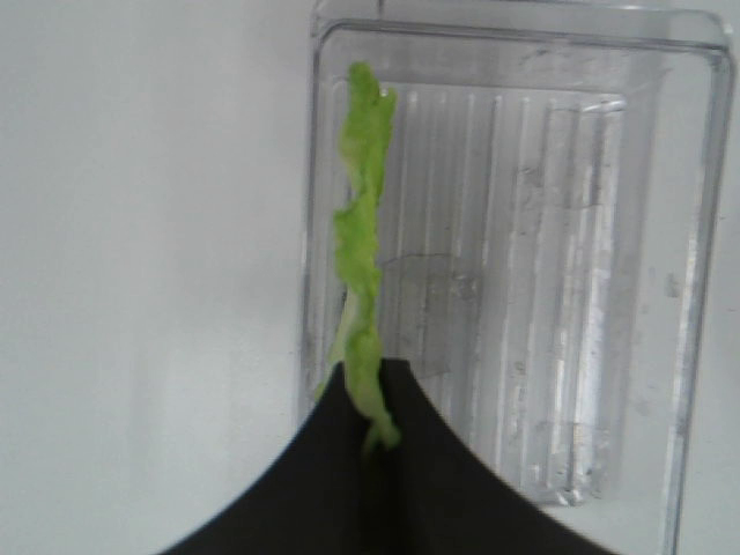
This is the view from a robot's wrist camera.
Give me the range from the camera to pixel (231, 124).
Answer: approximately 216 mm
Based on this photo, what's the distance between pixel (163, 74) and pixel (175, 211)?
Answer: approximately 50 mm
closer one? pixel (274, 537) / pixel (645, 44)
Answer: pixel (274, 537)
